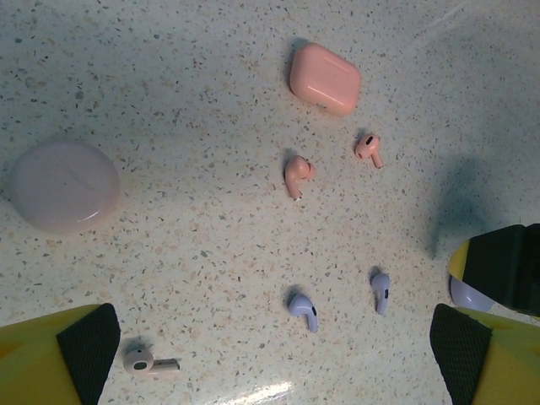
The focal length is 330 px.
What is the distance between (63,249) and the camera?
17.6cm

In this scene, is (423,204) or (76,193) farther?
(423,204)

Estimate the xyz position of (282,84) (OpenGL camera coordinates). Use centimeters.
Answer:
(0.9, 8.9, -25.0)

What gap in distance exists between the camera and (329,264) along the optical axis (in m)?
0.252

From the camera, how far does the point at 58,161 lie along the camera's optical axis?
0.533 ft

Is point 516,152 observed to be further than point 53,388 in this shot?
Yes

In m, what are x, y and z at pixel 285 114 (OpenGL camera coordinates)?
(0.012, 0.066, -0.249)

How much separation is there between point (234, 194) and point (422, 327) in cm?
20.8

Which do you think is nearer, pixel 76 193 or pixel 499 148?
pixel 76 193

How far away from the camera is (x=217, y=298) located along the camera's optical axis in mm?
210

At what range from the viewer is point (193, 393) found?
0.197m

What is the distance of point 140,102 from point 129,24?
5.0 cm

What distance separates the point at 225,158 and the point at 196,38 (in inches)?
3.33

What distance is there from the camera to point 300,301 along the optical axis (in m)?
0.225

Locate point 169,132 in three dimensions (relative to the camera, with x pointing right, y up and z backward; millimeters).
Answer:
(-64, 44, -208)

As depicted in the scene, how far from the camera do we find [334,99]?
9.79 inches

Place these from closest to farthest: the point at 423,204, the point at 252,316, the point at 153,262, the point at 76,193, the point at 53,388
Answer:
the point at 53,388 < the point at 76,193 < the point at 153,262 < the point at 252,316 < the point at 423,204

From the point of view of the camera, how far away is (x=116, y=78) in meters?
0.197

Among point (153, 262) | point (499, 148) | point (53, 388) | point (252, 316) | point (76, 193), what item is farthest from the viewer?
point (499, 148)

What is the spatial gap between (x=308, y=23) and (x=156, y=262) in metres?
0.221

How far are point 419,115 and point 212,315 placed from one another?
0.869ft

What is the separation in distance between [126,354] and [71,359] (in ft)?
0.407

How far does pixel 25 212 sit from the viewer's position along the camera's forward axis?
0.514ft
